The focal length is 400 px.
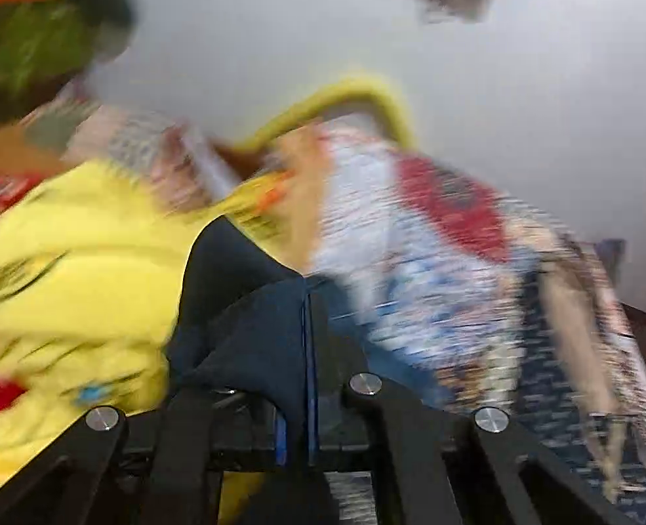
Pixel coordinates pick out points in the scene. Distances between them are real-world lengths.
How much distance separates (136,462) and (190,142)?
67.1 centimetres

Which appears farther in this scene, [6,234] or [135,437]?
[6,234]

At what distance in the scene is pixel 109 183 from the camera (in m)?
0.374

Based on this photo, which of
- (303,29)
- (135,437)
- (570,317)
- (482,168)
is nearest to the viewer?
(135,437)

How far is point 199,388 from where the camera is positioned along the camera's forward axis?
86 millimetres

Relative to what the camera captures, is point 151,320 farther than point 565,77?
No

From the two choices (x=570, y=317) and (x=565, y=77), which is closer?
(x=570, y=317)

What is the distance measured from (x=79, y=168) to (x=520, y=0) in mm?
1169

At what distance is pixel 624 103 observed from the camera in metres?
1.021

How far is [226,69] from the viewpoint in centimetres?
107.5

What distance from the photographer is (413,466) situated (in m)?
0.064

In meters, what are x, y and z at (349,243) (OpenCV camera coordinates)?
(0.027, -0.019, 0.418)

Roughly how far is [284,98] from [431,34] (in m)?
0.478

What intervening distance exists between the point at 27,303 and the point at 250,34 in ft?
3.387

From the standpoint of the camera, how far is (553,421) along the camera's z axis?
0.365 meters

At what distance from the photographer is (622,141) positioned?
3.648 ft

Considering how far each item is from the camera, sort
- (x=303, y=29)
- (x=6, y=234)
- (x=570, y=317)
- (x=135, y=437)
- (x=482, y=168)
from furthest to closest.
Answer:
1. (x=482, y=168)
2. (x=303, y=29)
3. (x=570, y=317)
4. (x=6, y=234)
5. (x=135, y=437)

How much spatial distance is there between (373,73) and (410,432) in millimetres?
1152

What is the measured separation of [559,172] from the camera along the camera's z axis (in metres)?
1.222

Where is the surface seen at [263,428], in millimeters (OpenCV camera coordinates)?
(-12, 35, 78)

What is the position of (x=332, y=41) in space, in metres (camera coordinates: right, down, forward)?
(0.032, -0.614, 1.008)

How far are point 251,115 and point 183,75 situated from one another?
25.5cm

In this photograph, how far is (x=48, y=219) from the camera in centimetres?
26.0
